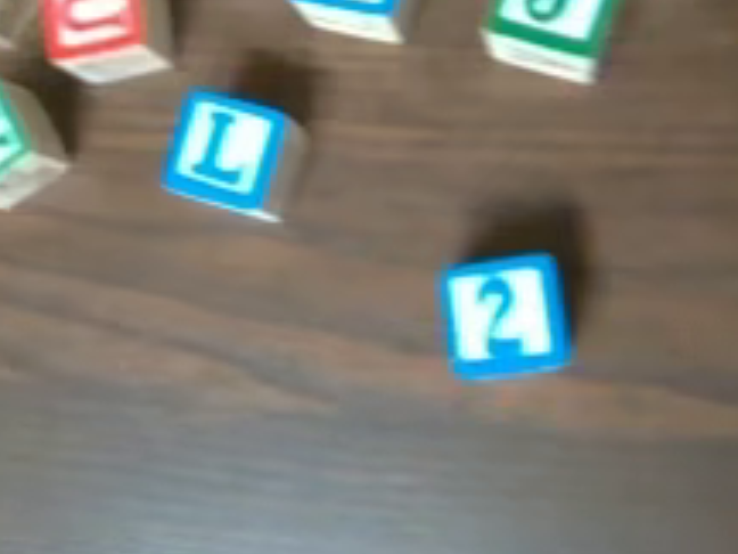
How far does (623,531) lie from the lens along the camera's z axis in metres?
0.323

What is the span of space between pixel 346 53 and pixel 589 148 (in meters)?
0.078

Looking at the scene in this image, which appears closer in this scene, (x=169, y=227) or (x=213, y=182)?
(x=213, y=182)

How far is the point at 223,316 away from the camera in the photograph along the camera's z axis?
1.132 feet

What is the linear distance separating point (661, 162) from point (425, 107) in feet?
0.225

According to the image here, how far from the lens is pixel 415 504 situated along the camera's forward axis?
1.091 ft

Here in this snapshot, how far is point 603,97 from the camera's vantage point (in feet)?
1.082

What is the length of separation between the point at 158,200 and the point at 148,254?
1.8 centimetres

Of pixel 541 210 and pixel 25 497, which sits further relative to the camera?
pixel 25 497

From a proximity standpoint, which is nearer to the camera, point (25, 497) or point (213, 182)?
point (213, 182)

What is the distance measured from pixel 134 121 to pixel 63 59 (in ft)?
0.114

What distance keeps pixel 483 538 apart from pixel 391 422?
0.139ft

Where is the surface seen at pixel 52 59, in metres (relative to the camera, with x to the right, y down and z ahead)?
(-0.096, -0.066, 0.327)

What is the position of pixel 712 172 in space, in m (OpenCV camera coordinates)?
(0.094, -0.029, 0.324)

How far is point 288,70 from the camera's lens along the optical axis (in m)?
0.346

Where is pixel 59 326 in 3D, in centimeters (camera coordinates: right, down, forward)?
(-10.2, 1.6, 35.4)

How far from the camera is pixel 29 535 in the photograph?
35.2 centimetres

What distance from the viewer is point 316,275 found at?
341 millimetres

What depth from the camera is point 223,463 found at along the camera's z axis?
0.343 m

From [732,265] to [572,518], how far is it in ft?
0.274

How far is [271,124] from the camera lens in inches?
12.37
